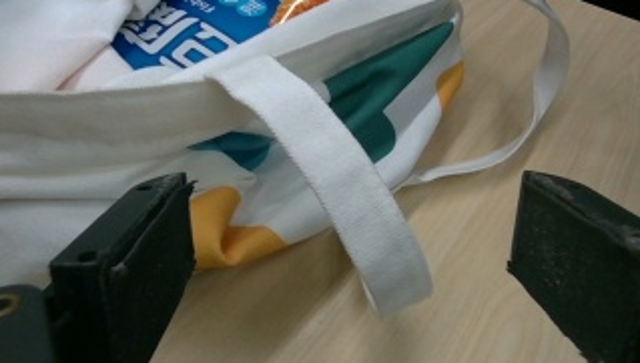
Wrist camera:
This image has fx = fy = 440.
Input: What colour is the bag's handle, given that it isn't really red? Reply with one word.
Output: White
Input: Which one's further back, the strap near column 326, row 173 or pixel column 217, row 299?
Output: pixel column 217, row 299
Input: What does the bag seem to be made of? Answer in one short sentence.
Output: It seems to be made of woven fabric, such as canvas.
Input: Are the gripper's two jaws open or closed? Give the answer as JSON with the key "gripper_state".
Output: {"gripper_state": "open"}
